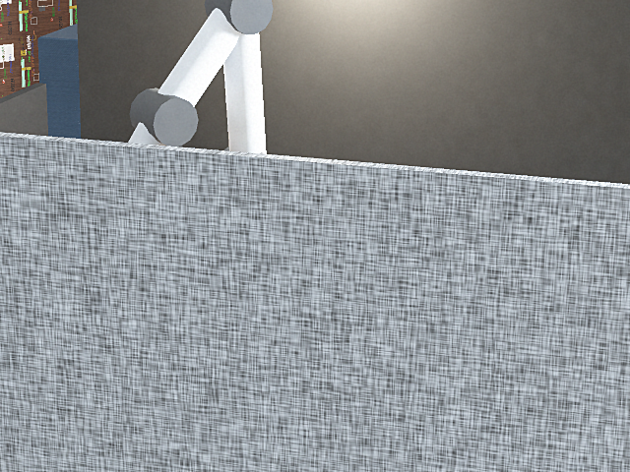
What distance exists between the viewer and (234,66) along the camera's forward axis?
231.0 cm

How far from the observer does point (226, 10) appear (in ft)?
7.418

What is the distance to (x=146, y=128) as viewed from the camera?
224.5cm

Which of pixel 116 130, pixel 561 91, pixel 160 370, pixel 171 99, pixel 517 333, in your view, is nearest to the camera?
pixel 517 333

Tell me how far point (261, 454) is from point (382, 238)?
0.355 meters

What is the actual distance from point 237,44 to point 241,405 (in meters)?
0.611

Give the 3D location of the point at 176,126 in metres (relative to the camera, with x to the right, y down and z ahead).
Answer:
(-0.208, -0.165, 2.240)

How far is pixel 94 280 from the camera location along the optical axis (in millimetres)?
1983

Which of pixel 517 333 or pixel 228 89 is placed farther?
pixel 228 89

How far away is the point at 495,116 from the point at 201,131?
0.599 meters

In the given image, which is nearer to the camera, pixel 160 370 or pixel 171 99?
pixel 160 370

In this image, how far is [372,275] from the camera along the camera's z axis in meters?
1.874

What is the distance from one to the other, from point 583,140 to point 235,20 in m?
0.842

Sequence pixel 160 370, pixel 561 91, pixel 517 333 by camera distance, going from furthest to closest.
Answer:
pixel 561 91 → pixel 160 370 → pixel 517 333

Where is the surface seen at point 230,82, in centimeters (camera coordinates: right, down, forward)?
(-13.1, -24.0, 232.3)

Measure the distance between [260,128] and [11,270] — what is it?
518mm

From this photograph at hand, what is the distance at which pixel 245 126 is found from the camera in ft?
7.677

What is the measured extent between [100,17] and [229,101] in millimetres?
760

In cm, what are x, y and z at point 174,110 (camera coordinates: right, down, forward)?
(-21.0, -18.8, 223.1)

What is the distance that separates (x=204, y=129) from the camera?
9.866ft

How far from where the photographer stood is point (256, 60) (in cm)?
231.7

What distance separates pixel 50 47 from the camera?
3.778 meters
